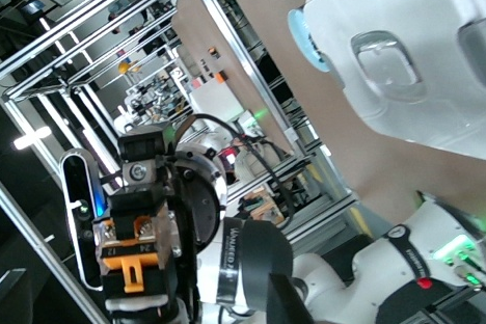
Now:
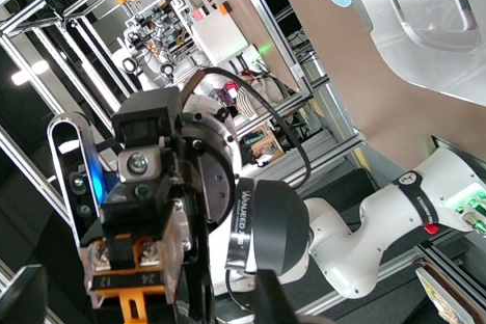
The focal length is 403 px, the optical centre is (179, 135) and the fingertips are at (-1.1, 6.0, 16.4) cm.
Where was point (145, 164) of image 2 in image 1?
[144, 172]
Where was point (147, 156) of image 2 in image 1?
[146, 166]
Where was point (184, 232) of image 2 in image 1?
[175, 240]
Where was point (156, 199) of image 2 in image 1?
[152, 192]
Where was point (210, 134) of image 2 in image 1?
[200, 169]
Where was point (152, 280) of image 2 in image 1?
[147, 249]
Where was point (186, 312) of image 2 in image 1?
[174, 289]
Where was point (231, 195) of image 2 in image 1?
[216, 219]
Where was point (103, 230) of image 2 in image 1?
[110, 214]
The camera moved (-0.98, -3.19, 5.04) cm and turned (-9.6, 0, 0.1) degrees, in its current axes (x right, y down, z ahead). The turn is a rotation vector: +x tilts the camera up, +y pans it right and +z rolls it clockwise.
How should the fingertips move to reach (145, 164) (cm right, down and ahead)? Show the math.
Same point in image 1: (144, 172)
Lens distortion: small
With the camera's turn undone = (144, 172) rotated by (9.6, 0, -0.1) degrees = (144, 104)
Shift in y = 104 − 164 = -60 px
Pixels from centre = 104 − 135 = -31 px
Depth = (focal length × move down − pixels from centre × move ahead) / shift = (403 × (-3.19) − (-31) × 5.04) / (-60) = (-1285.57 − (-156.24)) / (-60) = -1129.33 / (-60) = 18.8 cm
Right of the camera = (x − centre x) × depth / focal length = (145 − 179) × 18.8 / 403 = -1.6 cm
Down from the camera = (y − centre y) × depth / focal length = (164 − 135) × 18.8 / 403 = 1.4 cm
From the fingertips = (right, down, depth) − fingertips = (-1.6, 1.4, 18.8) − (-1.1, 6.0, 16.4) = (-0.5, -4.6, 2.4) cm
Is that point where the fingertips would close? no
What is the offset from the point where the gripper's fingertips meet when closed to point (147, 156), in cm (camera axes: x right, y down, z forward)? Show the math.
Same point in image 1: (146, 166)
Lens distortion: small
With the camera's turn undone = (146, 166) rotated by (9.6, 0, -0.1) degrees = (146, 98)
Shift in y = 98 − 156 = -58 px
Pixels from centre = 98 − 135 = -37 px
Depth = (focal length × move down − pixels from centre × move ahead) / shift = (403 × (-3.19) − (-37) × 5.04) / (-58) = (-1285.57 − (-186.48)) / (-58) = -1099.09 / (-58) = 18.9 cm
Right of the camera = (x − centre x) × depth / focal length = (147 − 179) × 18.9 / 403 = -1.5 cm
Down from the camera = (y − centre y) × depth / focal length = (156 − 135) × 18.9 / 403 = 1.0 cm
From the fingertips = (right, down, depth) − fingertips = (-1.5, 1.0, 18.9) − (-1.1, 6.0, 16.4) = (-0.4, -5.0, 2.5) cm
Is that point where the fingertips would close? no
